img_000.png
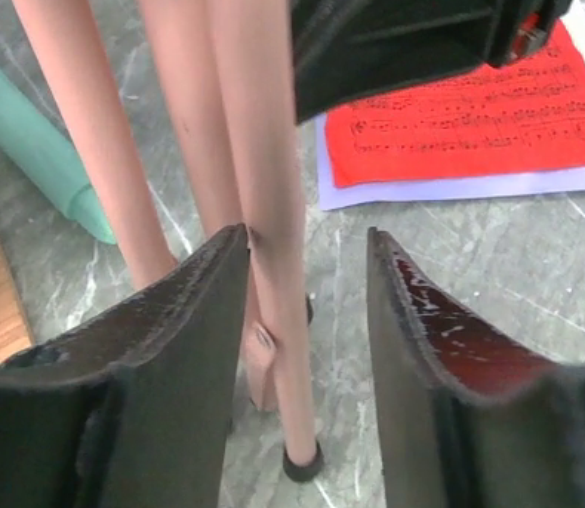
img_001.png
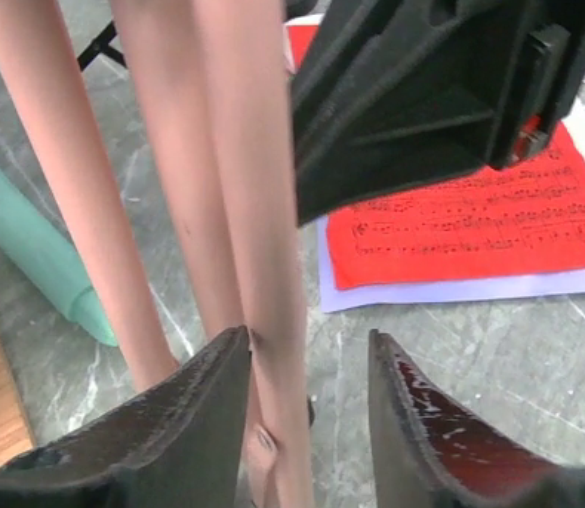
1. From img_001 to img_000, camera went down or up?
down
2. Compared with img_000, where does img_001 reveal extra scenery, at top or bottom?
top
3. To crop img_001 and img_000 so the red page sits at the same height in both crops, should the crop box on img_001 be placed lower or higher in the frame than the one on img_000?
lower
